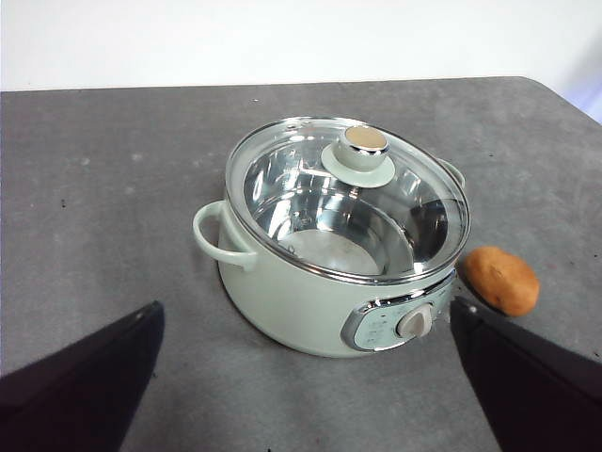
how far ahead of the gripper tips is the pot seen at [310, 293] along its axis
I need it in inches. 7.5 in
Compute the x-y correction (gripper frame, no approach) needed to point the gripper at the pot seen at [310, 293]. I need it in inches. right: 0.1 in, down: 3.9 in
